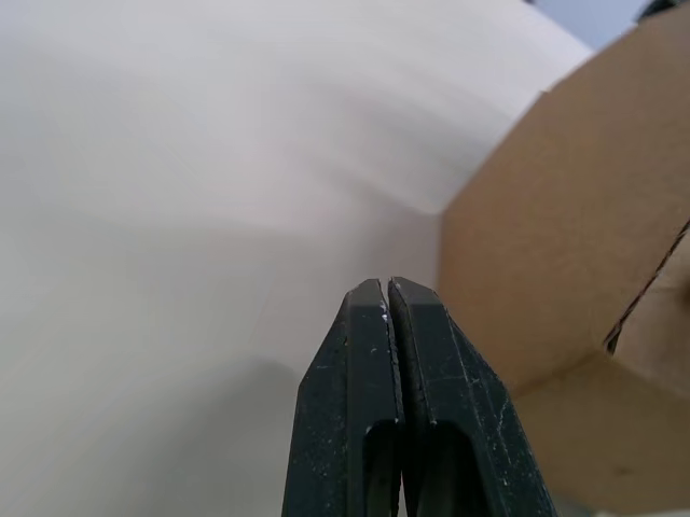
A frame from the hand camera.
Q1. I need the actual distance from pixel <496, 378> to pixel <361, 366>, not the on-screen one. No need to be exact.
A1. 2 cm

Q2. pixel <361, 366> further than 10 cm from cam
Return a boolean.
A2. false

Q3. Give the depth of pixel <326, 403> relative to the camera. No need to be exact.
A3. 6 cm

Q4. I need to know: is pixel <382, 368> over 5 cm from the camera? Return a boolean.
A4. true

